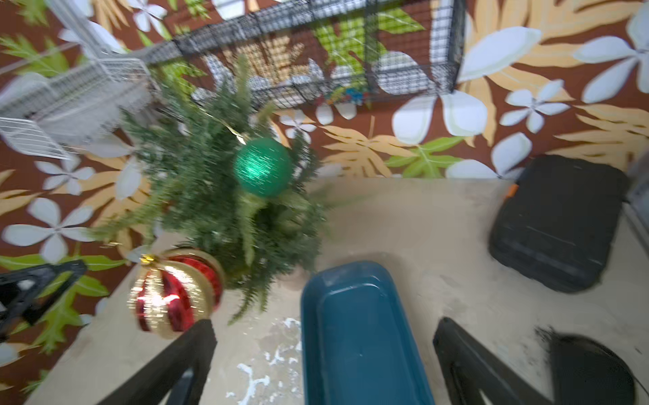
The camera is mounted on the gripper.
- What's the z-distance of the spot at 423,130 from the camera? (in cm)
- 52.7 cm.
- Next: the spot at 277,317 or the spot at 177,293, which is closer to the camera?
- The spot at 177,293.
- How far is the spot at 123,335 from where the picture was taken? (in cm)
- 52.8 cm.
